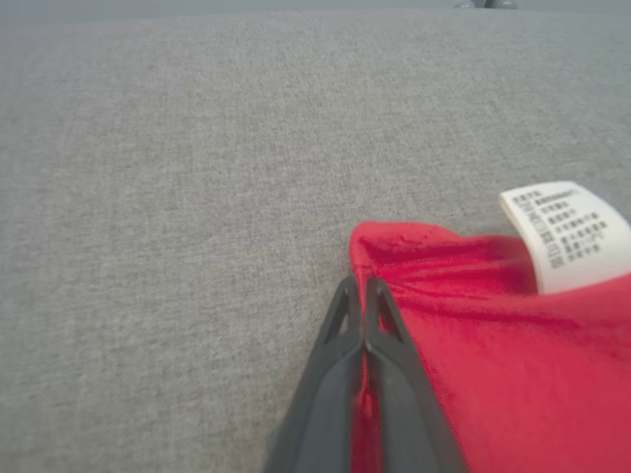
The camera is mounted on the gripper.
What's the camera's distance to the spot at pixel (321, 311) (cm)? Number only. 10.1
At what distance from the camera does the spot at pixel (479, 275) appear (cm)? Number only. 10.2
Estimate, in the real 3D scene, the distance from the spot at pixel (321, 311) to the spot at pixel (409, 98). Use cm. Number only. 10.9
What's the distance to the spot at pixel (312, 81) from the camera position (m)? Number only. 0.165
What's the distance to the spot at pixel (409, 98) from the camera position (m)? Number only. 0.158
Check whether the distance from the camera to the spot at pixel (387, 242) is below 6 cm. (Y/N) N
